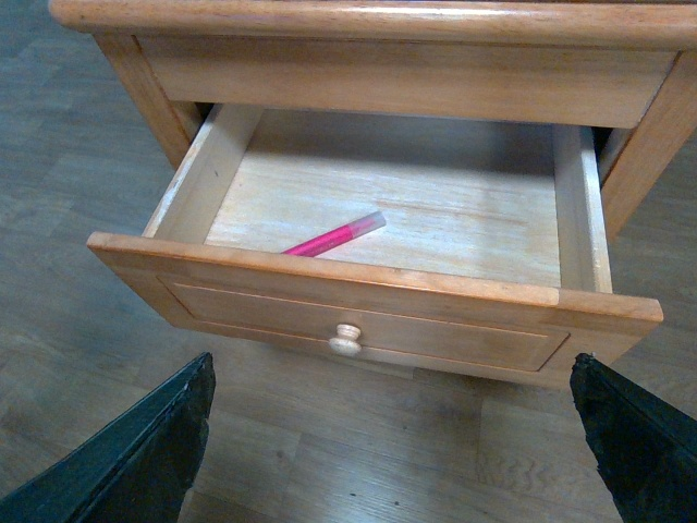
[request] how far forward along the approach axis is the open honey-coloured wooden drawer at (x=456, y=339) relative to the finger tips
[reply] 16.6 cm
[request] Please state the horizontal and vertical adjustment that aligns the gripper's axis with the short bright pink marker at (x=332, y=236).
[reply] 2.4 cm left, 10.9 cm down
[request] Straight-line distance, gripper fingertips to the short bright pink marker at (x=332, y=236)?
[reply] 31.1 cm
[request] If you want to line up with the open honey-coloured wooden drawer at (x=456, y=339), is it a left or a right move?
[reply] right
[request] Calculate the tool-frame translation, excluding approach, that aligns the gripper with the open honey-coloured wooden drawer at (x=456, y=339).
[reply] 6.8 cm right, 12.9 cm down
